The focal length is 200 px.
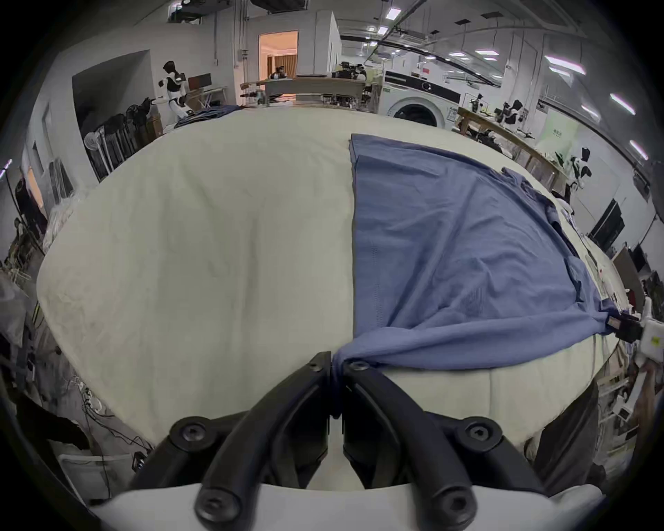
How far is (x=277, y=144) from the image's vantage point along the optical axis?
33.4 centimetres

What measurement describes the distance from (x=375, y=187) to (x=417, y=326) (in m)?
0.179

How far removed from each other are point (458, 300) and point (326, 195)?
0.583 ft

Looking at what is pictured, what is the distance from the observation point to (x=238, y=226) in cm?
18.0

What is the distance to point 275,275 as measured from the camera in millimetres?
150

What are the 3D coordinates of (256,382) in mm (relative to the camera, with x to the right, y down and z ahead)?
(-47, 72, 102)

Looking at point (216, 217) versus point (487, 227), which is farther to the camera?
point (487, 227)

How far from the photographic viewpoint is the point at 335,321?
0.132 meters

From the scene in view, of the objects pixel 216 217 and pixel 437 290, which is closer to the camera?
pixel 437 290

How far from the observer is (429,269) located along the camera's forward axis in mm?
161

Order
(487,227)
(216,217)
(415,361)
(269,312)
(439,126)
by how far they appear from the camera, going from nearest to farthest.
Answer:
(415,361) → (269,312) → (216,217) → (487,227) → (439,126)

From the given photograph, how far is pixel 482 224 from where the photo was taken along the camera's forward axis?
0.219m

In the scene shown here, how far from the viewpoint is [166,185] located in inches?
9.20

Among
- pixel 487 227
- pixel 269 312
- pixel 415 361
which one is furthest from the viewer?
pixel 487 227

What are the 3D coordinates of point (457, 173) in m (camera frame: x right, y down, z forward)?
(0.243, -0.182, 0.307)

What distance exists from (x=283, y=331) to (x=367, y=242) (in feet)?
0.344

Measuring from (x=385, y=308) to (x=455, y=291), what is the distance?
72mm

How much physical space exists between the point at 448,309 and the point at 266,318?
0.140m

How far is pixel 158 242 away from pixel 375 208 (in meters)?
0.246

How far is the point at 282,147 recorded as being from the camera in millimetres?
321

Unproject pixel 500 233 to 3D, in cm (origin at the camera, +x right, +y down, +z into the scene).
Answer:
(24.3, -4.7, 21.4)

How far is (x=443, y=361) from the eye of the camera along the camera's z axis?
102 millimetres

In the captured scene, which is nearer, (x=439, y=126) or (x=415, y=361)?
(x=415, y=361)
